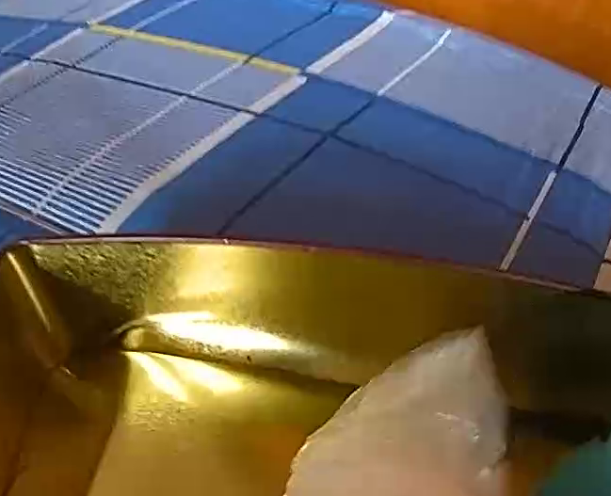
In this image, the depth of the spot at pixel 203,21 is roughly 351mm.
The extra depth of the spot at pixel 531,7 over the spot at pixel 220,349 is 193mm.
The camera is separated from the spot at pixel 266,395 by 158mm.
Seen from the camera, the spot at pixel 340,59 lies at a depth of 311mm.
